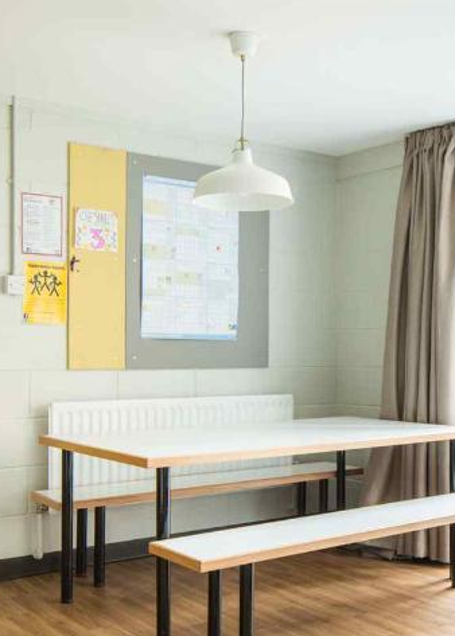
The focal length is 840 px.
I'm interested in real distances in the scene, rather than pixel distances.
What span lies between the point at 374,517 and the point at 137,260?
6.57 feet

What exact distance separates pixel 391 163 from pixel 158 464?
111 inches

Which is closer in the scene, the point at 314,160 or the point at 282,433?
the point at 282,433

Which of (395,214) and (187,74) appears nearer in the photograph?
(187,74)

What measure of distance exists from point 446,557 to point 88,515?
6.51 ft

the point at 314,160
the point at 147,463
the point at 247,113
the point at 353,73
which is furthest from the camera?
the point at 314,160

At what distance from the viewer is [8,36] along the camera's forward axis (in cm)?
359

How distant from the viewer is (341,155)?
5527 millimetres

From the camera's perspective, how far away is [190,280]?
16.2ft

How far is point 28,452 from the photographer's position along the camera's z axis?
4.33 metres

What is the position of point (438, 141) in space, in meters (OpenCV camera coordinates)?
(1.18, -0.98, 4.74)

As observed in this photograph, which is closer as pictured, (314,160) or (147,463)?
(147,463)

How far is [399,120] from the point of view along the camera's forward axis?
15.4 ft

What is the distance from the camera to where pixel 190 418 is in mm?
4722

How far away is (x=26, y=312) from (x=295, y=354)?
69.8 inches

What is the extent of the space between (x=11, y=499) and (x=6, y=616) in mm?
755

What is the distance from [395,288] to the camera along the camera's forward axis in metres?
4.86

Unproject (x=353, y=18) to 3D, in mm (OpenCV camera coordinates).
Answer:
(482, -1132, 3289)

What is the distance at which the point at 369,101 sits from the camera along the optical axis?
14.2ft

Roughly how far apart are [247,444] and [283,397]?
1.71 metres

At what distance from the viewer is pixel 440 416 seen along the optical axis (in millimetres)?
4474

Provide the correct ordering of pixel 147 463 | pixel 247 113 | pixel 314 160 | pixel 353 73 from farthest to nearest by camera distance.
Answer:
pixel 314 160 → pixel 247 113 → pixel 353 73 → pixel 147 463

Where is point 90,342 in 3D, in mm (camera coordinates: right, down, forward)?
(-725, 135, 4560)
